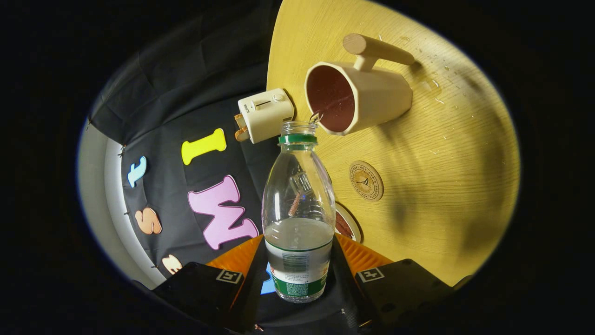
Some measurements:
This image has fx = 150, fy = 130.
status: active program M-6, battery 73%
Find the distance between the coaster at <366, 180> and the camera. No need to be exact.
Answer:
11 inches
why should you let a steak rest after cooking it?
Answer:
resting helps the juices stay in the meat instead of running out when you cut it.
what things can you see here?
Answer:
bottle, mug, toy toaster, round wooden disc, colorful letters, table
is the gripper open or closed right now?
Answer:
closed around the bottle
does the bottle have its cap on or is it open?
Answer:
open, no cap
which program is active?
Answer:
M-6
